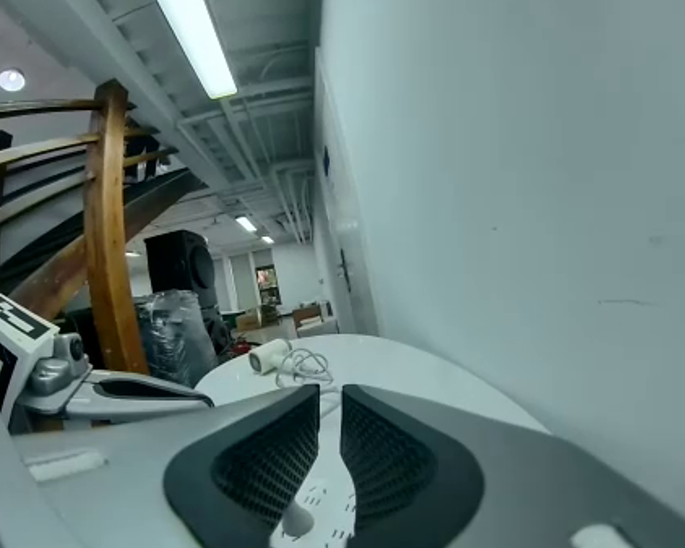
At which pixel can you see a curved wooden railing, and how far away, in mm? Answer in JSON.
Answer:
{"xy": [107, 232], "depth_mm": 867}

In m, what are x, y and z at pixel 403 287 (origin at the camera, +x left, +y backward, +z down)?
(-0.175, -0.702, 0.040)

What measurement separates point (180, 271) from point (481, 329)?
2.453m

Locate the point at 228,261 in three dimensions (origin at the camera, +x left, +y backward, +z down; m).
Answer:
(1.814, -3.679, -0.189)

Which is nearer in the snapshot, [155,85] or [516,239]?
[516,239]

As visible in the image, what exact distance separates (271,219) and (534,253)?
3564 mm

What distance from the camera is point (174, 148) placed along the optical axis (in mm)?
1669

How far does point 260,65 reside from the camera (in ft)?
4.291

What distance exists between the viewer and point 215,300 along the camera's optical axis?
2.528 m

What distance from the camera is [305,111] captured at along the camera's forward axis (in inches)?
68.78

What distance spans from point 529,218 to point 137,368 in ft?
4.866

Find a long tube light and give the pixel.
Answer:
(180, 2)

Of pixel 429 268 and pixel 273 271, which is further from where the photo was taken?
pixel 273 271

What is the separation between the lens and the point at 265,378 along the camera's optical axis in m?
0.591

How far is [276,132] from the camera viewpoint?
6.468ft

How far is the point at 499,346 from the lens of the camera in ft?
1.095

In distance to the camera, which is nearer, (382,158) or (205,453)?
(205,453)

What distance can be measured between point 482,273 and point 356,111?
2.233ft

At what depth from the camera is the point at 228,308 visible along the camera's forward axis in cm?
362.2
